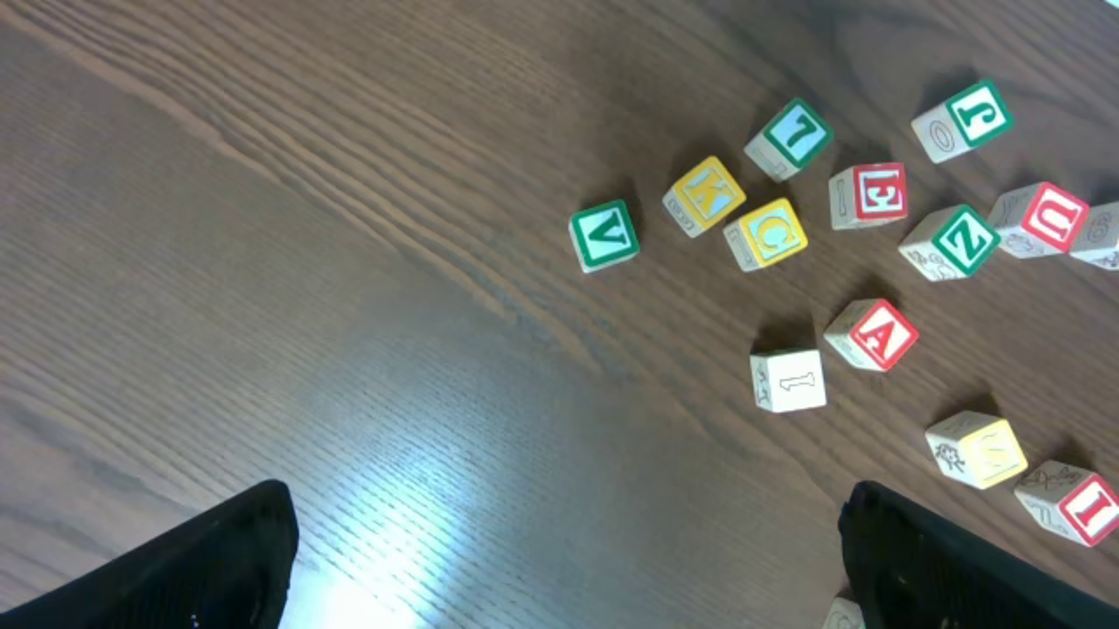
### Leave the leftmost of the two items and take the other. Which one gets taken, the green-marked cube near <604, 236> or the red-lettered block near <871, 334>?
The red-lettered block.

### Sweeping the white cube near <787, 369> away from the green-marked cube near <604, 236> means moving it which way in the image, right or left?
Right.

